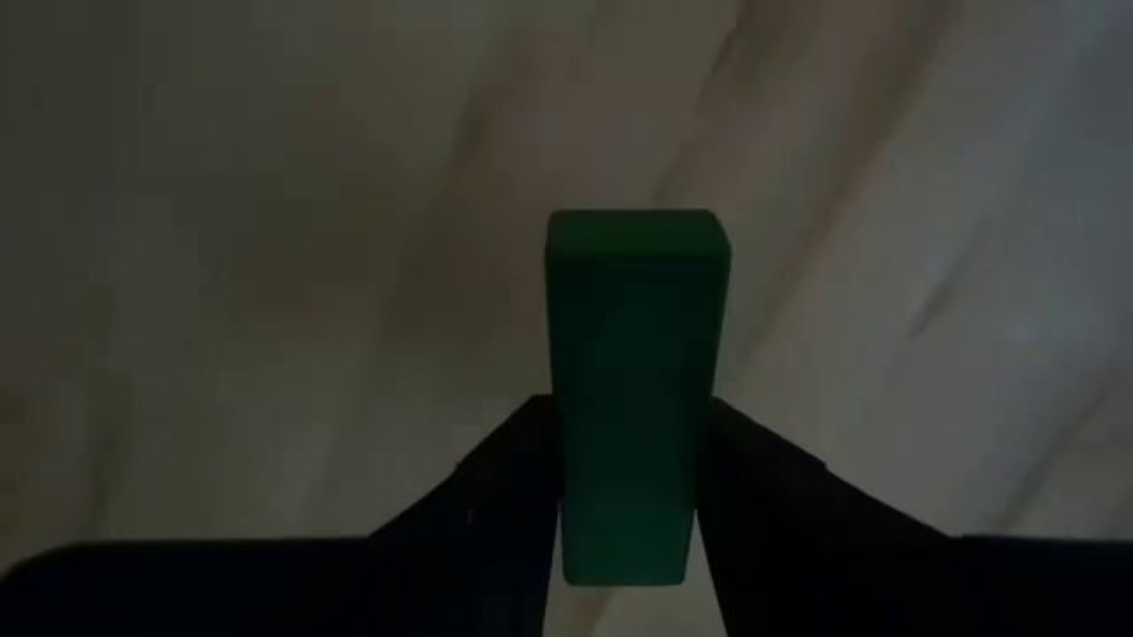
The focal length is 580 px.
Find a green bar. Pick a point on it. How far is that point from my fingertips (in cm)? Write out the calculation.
Where the fingertips would meet: at (627, 418), depth ~ 10.9 cm
Green bar: at (634, 259), depth ~ 7.5 cm
Ahead = object depth - fingertip depth = 7.5 - 10.9 = -3.4 cm
Right of the fingertips ~ -0.2 cm
Down from the fingertips ~ -2.6 cm
Straight-line distance = sqrt(ahead**2 + right**2 + down**2) = sqrt((-3.4)**2 + (-0.2)**2 + (-2.6)**2) = 4.3 cm
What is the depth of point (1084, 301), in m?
0.165
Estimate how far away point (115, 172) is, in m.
0.103
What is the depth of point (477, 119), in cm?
11.3
